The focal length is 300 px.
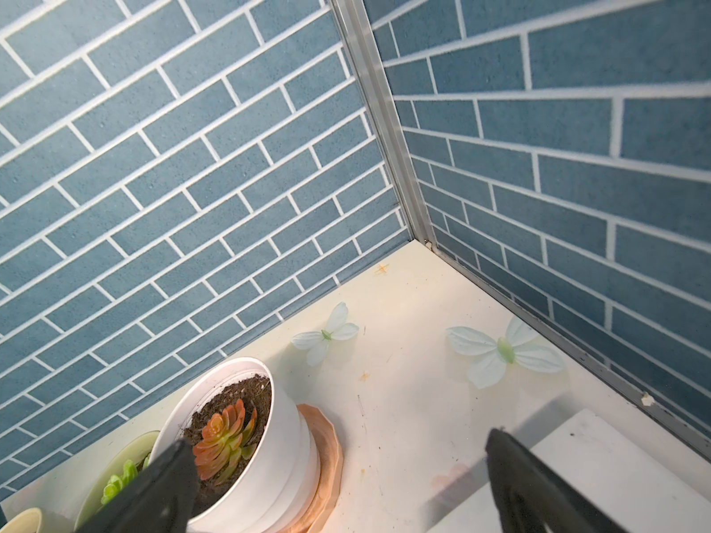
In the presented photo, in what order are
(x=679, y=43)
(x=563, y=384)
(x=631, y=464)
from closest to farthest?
(x=679, y=43) → (x=631, y=464) → (x=563, y=384)

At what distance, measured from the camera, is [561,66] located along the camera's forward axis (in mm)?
209

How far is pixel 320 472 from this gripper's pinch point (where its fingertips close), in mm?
249

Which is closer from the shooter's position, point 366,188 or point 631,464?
point 631,464

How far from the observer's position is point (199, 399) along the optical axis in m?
0.295

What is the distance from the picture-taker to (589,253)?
0.884ft

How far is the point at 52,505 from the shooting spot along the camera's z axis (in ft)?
1.411

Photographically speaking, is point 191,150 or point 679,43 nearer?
point 679,43

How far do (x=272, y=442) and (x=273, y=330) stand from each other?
0.308 metres

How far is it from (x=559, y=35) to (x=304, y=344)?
0.415 m

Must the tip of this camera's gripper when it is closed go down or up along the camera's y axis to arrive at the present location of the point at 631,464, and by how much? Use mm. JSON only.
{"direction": "down", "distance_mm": 62}

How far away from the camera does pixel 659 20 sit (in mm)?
157

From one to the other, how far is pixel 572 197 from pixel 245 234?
411mm

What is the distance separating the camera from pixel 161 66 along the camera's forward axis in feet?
1.168

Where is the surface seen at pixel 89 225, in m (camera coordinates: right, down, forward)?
(-0.367, -0.052, 0.388)

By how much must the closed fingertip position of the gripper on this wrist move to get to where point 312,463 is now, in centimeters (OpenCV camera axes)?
(-3.5, 12.1, 18.4)

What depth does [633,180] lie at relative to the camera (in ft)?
0.675

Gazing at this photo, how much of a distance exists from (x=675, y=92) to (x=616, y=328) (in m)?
0.196

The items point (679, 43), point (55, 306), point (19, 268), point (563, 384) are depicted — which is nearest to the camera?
point (679, 43)

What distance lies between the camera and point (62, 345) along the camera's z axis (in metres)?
0.435

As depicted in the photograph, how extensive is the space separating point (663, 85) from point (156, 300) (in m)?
0.578

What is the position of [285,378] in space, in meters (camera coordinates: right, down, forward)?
(-0.103, 0.152, 0.425)

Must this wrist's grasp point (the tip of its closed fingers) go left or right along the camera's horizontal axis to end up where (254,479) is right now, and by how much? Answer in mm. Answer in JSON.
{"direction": "left", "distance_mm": 68}

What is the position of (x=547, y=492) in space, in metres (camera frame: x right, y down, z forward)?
(0.042, 0.047, 0.068)

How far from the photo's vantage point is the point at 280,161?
1.473ft

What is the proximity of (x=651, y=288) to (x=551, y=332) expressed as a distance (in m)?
0.156
